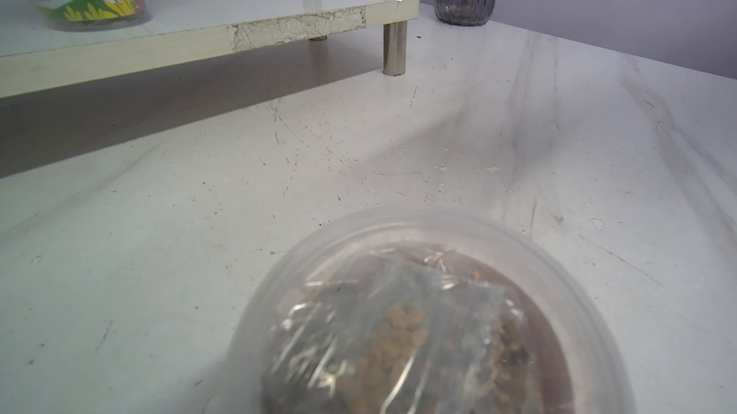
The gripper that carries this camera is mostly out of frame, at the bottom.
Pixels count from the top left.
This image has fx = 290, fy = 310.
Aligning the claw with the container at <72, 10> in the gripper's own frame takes 0.182 metres to the left and 0.124 metres up.
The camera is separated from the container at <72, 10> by 0.158 metres.
